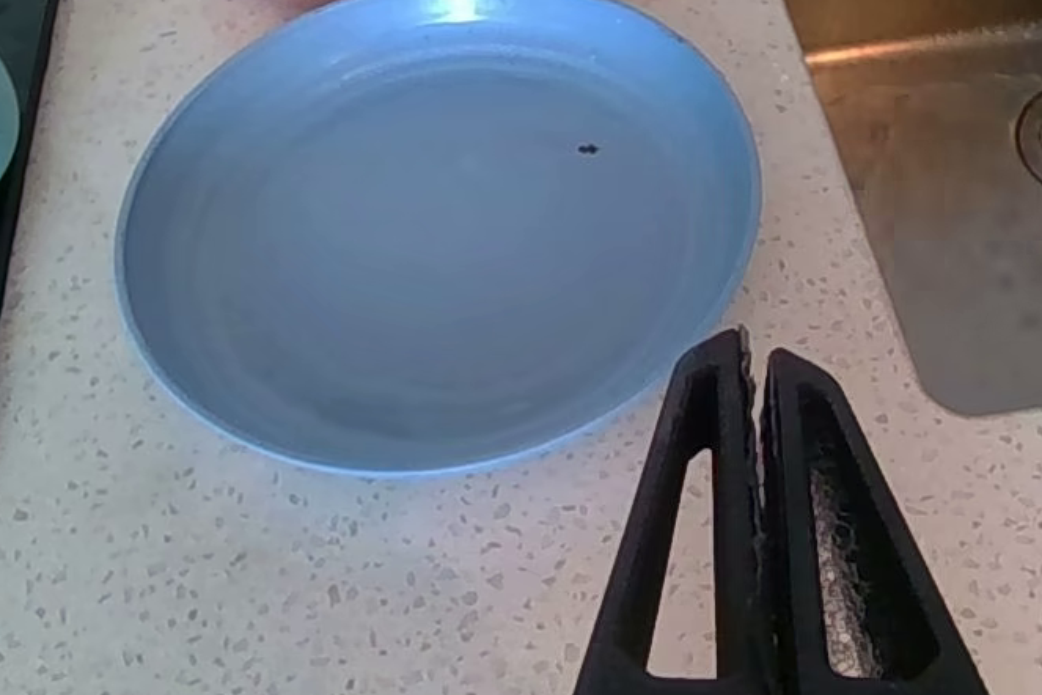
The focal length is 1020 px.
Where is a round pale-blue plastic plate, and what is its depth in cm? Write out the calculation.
Location: (439, 216)
Endpoints: (114, 267), (759, 189)
Apparent span = sqrt((759 - 114)^2 + (267 - 189)^2) = 650 px
Real span: about 20.0 cm
Depth = focal length * real span / apparent span = 1020 * 20.0 / 650 = 31.4 cm
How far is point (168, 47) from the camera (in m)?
0.389
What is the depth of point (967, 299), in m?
0.596
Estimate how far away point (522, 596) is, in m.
0.284
